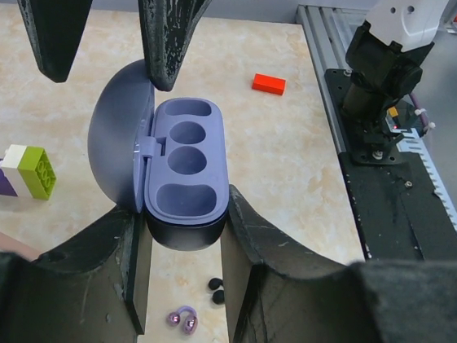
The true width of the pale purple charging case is 4.9 centimetres.
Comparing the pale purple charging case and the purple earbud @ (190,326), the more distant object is the purple earbud.
